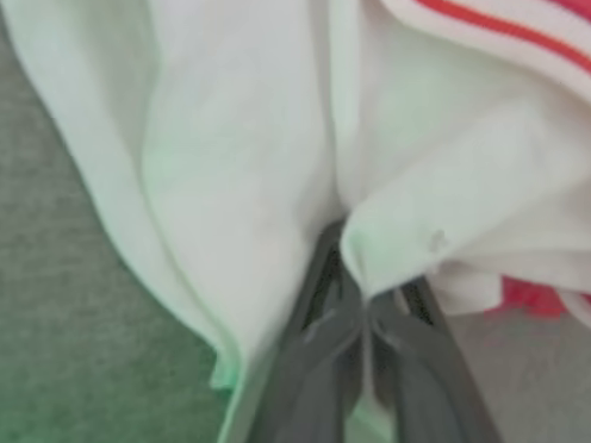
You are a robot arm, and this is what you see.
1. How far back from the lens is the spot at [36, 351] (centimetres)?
7.5 cm.
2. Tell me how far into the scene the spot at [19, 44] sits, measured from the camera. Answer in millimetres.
70 mm.
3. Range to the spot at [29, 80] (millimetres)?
71 mm.
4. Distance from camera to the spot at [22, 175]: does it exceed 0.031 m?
Yes.
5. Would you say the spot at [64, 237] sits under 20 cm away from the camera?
Yes.
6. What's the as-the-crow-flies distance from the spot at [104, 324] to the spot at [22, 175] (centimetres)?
2.1 cm.
